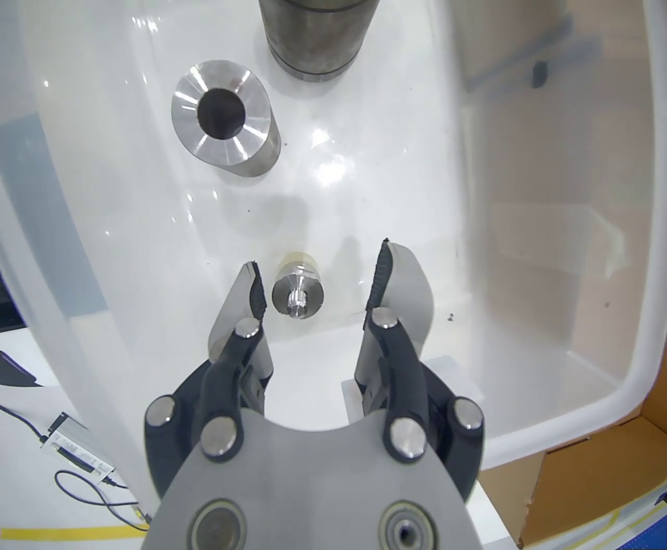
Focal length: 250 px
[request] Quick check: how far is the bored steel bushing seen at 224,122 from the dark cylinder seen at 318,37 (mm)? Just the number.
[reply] 50
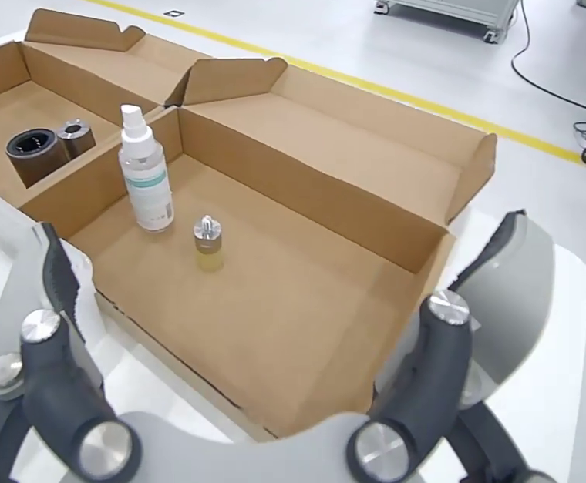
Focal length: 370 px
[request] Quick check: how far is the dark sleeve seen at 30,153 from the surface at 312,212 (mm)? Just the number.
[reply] 294
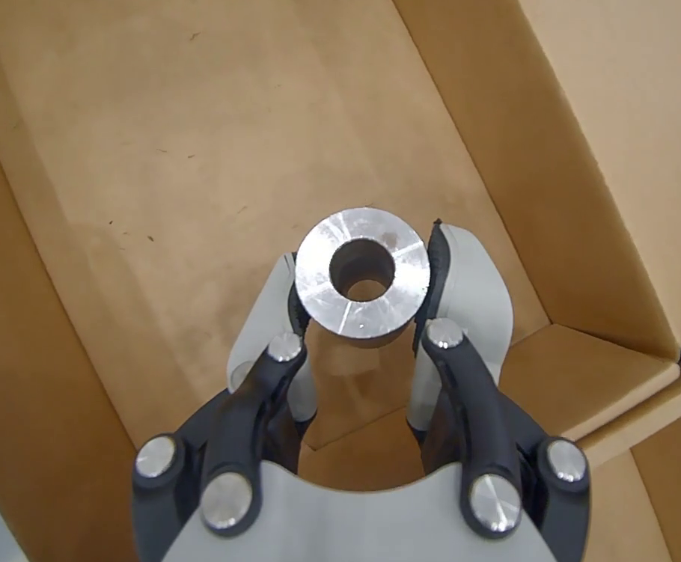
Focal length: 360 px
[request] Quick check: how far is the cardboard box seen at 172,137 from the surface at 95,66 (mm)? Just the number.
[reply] 50
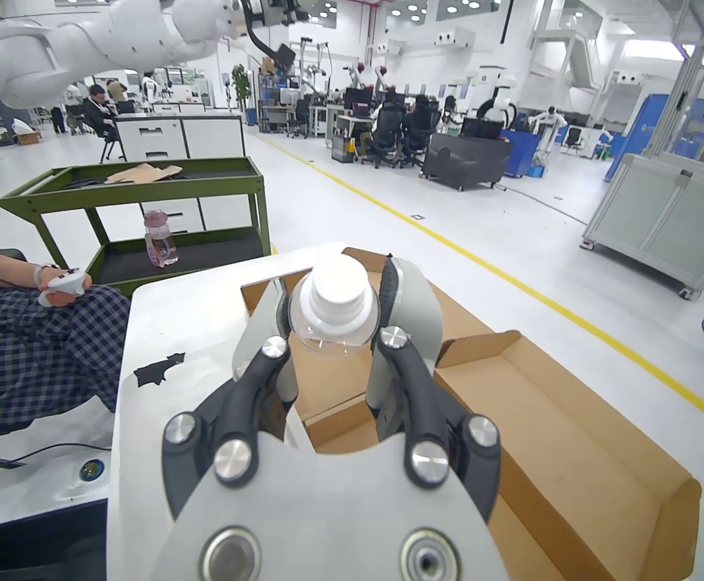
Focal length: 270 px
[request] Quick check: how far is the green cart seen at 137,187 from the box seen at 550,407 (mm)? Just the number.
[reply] 1078
